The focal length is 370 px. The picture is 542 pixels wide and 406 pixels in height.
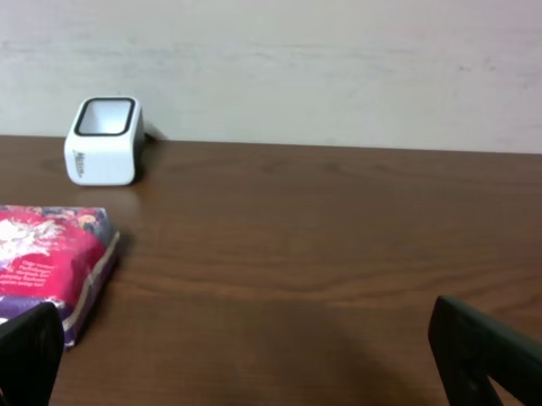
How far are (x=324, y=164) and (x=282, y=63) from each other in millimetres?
160

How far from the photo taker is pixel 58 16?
0.50m

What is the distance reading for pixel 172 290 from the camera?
31.9cm

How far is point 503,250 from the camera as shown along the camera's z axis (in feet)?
1.29

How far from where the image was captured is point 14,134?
596mm

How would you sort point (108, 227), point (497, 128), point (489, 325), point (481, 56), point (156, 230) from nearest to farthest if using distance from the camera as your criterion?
point (489, 325)
point (108, 227)
point (156, 230)
point (481, 56)
point (497, 128)

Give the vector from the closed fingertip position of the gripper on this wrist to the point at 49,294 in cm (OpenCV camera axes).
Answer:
(-14.4, 2.9, 14.4)

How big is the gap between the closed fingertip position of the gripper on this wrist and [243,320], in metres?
0.21

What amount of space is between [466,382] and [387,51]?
53.1 centimetres

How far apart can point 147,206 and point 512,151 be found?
22.55 inches

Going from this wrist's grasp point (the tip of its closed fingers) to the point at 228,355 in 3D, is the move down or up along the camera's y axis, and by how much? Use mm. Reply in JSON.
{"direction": "down", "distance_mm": 78}

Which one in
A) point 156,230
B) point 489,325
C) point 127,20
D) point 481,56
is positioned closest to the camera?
point 489,325

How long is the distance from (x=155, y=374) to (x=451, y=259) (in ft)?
0.96

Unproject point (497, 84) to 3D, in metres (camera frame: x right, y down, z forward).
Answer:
(0.330, -0.175, 0.562)

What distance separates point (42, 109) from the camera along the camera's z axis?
57.2 centimetres

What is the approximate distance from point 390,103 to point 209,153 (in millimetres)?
287

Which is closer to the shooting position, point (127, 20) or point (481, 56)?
point (127, 20)

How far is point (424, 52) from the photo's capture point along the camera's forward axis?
0.54m

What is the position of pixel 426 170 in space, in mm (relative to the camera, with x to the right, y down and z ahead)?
(221, -46, 545)

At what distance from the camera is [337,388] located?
0.25m

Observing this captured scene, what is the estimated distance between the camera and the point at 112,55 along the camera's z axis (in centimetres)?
53.1

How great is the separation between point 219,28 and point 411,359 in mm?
468

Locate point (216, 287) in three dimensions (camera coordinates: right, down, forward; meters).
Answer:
(-0.050, 0.075, 0.325)

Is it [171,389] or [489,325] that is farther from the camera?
[171,389]

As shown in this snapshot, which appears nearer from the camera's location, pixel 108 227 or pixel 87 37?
pixel 108 227

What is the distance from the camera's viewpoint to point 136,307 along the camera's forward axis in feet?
0.98

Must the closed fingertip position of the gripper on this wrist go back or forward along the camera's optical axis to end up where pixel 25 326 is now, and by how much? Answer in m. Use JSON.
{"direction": "back", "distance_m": 0.018}
